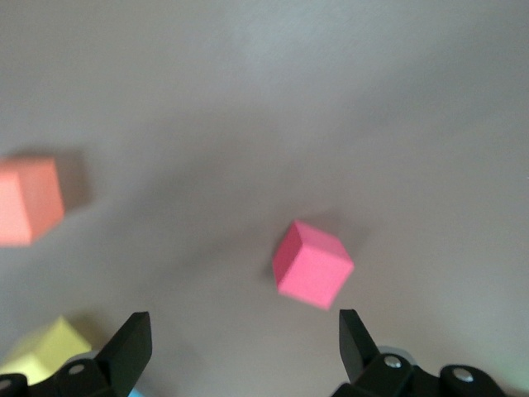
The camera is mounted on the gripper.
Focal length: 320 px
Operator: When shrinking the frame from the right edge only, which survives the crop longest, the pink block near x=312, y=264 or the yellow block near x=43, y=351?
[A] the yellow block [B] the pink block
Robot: [A]
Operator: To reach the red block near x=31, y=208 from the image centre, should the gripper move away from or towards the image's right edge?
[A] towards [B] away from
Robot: [B]
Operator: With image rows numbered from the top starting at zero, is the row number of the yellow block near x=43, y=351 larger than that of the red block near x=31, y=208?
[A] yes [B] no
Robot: [A]
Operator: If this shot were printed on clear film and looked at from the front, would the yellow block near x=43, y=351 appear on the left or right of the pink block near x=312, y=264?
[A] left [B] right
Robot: [A]
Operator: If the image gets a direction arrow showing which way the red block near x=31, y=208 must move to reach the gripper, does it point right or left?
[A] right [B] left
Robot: [A]
